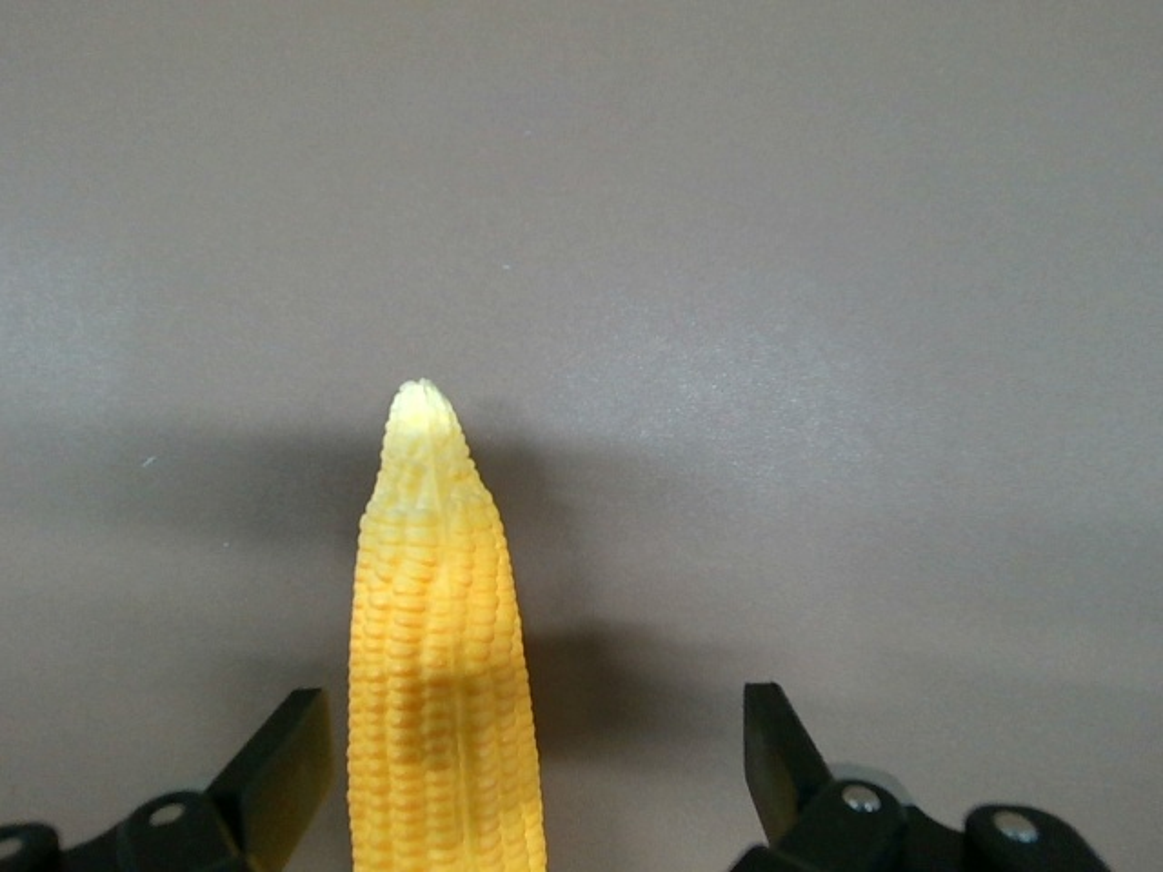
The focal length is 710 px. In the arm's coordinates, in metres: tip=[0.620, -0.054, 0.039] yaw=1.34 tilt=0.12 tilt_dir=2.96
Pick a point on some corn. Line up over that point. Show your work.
Corn: at (442, 745)
Going straight down, the gripper lands at: (548, 645)
Error right in the image ≈ -0.023 m
Error up in the image ≈ -0.012 m
Image right, in the arm's axes = (cos(yaw), sin(yaw)) = (cos(1.34), sin(1.34)) = (0.229, 0.973)
Image up, in the arm's axes = (-sin(yaw), cos(yaw)) = (-0.973, 0.229)
Move = error right × image right + error up × image up = -0.023 × (0.229, 0.973) + (-0.012) × (-0.973, 0.229) = (0.006, -0.025) m
Goal = tip + move = (0.620, -0.054) + (0.006, -0.025) = (0.626, -0.079) m
Distance to move = √(0.006² + (-0.025)²) = 0.026 m
Lined up already (within 0.02 m)? 0.026 ≥ 0.02, so no
